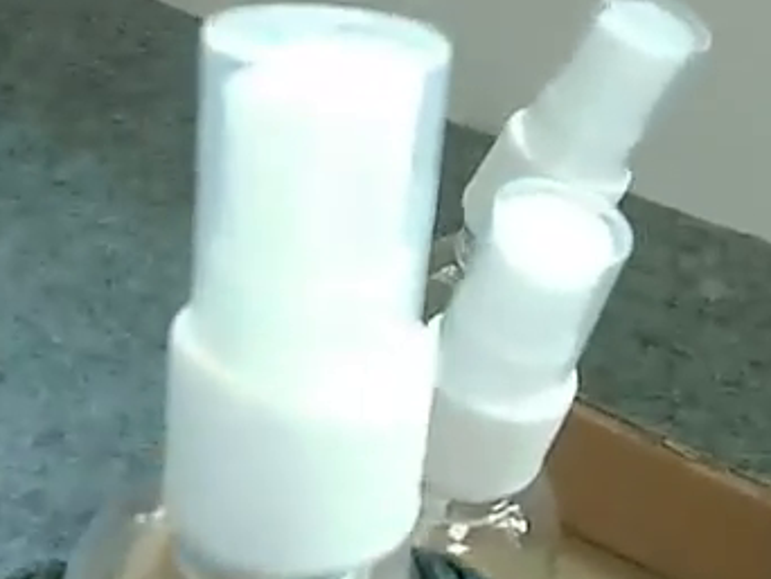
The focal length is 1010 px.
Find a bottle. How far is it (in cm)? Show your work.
Location: (587, 122)
Opposite edges: (503, 127), (619, 200)
Span in the image = sqrt((619 - 503)^2 + (200 - 127)^2) = 137 px
Real span: about 2.2 cm
Depth = focal length * real span / span in the image = 1010 * 2.2 / 137 = 16.2 cm
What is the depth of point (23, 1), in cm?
41.2
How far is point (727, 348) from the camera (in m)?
0.318
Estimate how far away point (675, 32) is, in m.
0.150
